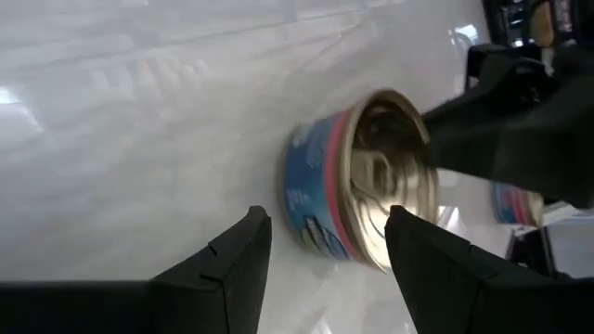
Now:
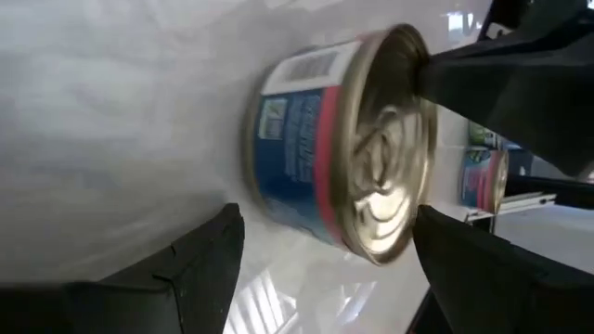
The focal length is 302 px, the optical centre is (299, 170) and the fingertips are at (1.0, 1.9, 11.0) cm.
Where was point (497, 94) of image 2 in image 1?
[493, 153]
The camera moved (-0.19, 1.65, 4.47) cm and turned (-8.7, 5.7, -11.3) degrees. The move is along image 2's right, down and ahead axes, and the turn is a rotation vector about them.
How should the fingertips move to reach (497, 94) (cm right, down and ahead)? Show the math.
Same point in image 1: (493, 153)
Lens distortion: small
With the camera's turn undone = (493, 153) rotated by (8.7, -5.7, 11.3) degrees = (459, 143)
Parallax in y = 143 - 94 = 49 px
Pixels from centre = 143 - 170 = -27 px
Depth = (focal length * move down - pixels from centre * move ahead) / parallax = (302 * 1.65 - (-27) * 4.47) / 49 = (498.3 - (-120.69)) / 49 = 618.99 / 49 = 12.6 cm
Right of the camera = (x - centre x) * depth / focal length = (497 - 299) * 12.6 / 302 = 8.3 cm
Down from the camera = (y - centre y) * depth / focal length = (94 - 170) * 12.6 / 302 = -3.2 cm
Offset = (right, down, depth) - fingertips = (8.3, -3.2, 12.6) - (1.0, 1.9, 11.0) = (7.3, -5.1, 1.6) cm
Between the fingers? no
